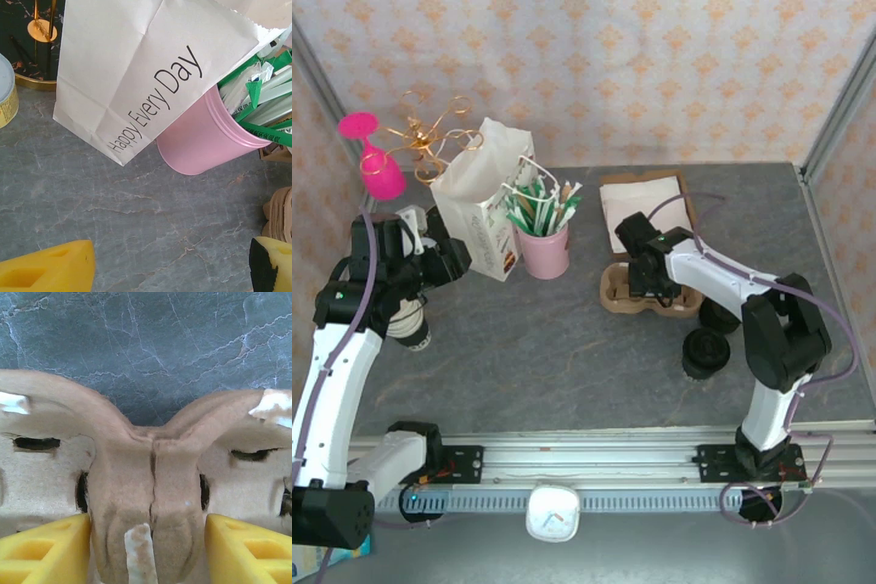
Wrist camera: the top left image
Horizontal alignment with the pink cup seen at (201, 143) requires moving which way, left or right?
Pretty sure it's right.
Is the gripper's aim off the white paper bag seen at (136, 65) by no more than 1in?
no
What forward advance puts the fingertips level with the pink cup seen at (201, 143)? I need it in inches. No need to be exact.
About 9in, forward only.
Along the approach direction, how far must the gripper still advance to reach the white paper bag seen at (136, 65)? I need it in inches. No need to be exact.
Around 5in forward.
